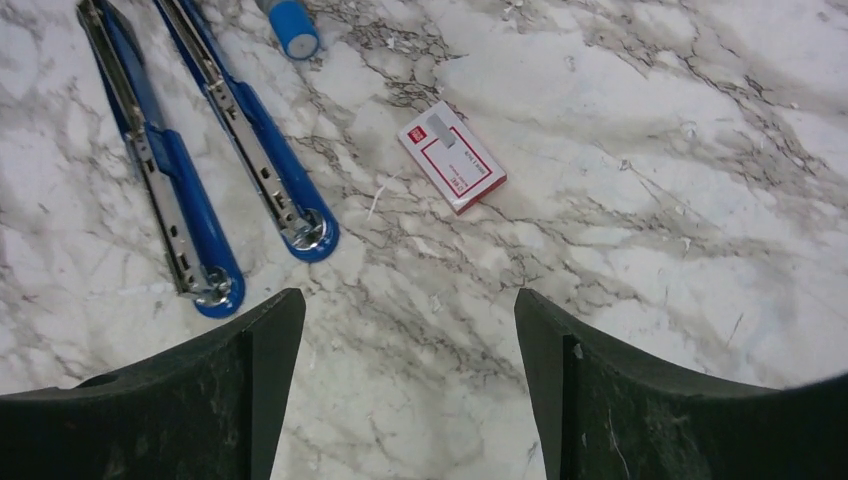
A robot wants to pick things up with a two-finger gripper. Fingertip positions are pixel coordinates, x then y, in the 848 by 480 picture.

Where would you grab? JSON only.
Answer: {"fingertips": [[413, 187], [487, 130]]}

